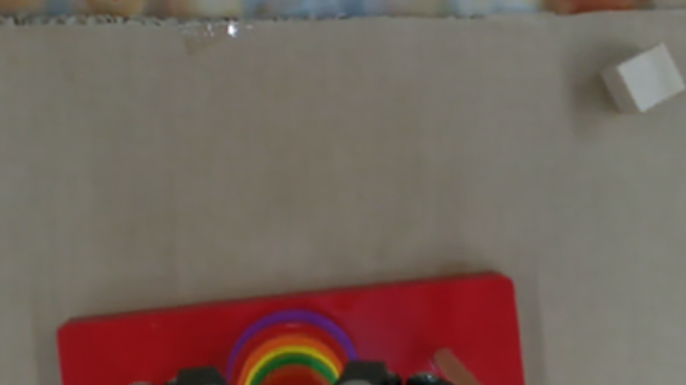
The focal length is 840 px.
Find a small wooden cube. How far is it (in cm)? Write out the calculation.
Pixel: (645, 83)
Edges: (632, 58), (655, 103)
Apparent size = √((655 - 632)² + (103 - 58)²) = 51 px
Physical size ≈ 1.9 cm
Distance from the camera = focal length × physical size / apparent size = 840 × 1.9 / 51 = 31.3 cm
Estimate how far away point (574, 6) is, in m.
0.350
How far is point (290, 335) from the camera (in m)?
0.314
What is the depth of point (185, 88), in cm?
34.2
